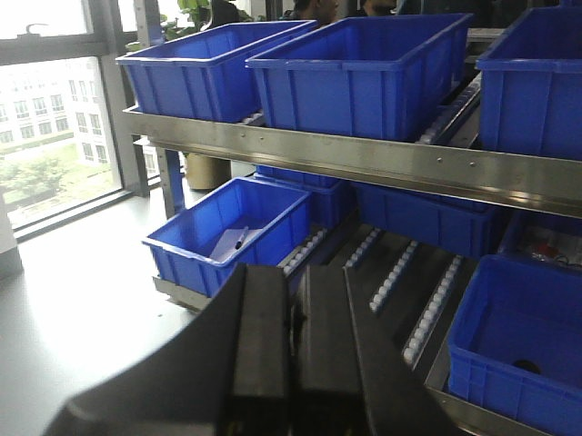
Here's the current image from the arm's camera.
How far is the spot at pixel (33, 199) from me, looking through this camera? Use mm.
About 2790 mm from the camera.
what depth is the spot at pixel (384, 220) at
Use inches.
Roughly 64.3 in from the viewpoint.
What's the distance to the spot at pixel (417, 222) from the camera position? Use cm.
151.7 cm, roughly.
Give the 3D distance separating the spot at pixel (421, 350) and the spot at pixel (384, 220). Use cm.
Best guess: 60.9 cm.
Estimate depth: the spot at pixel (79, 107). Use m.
2.714 m from the camera.
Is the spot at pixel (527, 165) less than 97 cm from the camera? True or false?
True.
